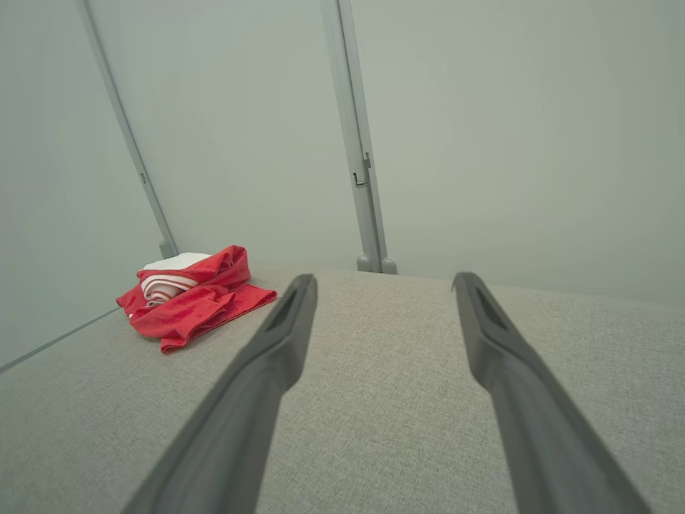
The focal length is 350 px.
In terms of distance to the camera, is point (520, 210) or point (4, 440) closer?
point (4, 440)

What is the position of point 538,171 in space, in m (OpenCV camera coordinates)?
(0.326, -0.142, 0.559)

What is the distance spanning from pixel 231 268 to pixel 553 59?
557 millimetres

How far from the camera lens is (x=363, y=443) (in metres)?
0.242

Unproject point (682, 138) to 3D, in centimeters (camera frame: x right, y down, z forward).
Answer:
(46.3, -16.3, 42.9)

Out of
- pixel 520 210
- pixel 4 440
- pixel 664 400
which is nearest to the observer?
pixel 664 400

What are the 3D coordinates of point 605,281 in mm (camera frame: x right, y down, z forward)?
(448, 42, 560)

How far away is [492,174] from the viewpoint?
60.6 centimetres

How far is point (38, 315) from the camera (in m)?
1.048

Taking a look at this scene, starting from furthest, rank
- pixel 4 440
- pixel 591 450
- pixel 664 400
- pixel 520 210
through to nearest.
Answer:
pixel 520 210
pixel 4 440
pixel 664 400
pixel 591 450

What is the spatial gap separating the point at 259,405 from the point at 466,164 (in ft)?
2.086

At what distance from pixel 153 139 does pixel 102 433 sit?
3.441ft

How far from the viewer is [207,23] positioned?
33.33 inches

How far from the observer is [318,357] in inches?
13.22

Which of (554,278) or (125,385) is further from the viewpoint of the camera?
(554,278)

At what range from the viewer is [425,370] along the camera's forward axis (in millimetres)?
289

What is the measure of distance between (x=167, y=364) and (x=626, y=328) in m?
0.457

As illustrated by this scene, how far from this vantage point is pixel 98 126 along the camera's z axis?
1.129 meters

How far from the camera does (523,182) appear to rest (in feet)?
1.905

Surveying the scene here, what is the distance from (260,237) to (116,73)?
0.693 metres

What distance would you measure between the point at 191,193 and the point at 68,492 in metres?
0.987

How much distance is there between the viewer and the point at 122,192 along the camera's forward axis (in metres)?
1.200

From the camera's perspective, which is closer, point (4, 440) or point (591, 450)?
point (591, 450)
